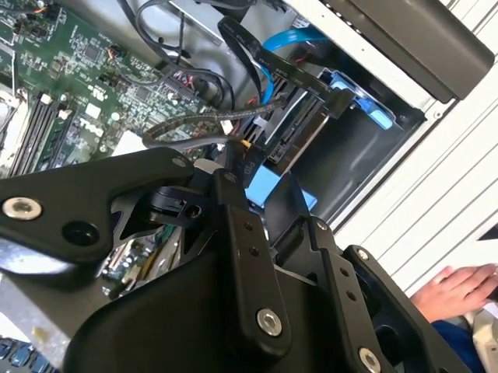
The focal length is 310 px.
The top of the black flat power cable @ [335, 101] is 20 centimetres above the work surface.
